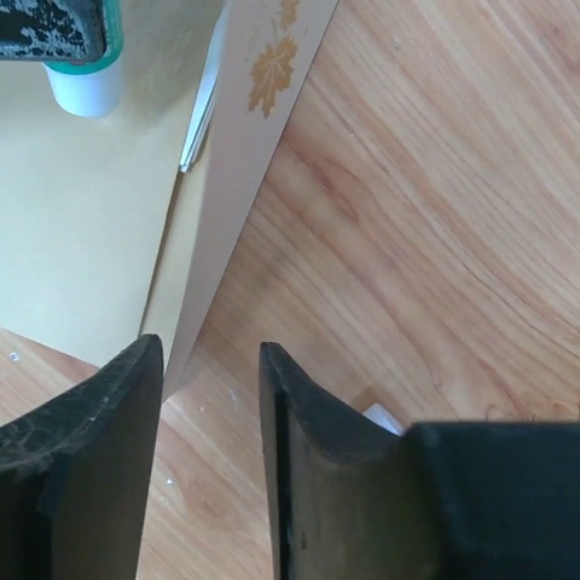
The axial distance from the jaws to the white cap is 1.1 inches.
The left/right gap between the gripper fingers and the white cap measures 1.1 inches left.
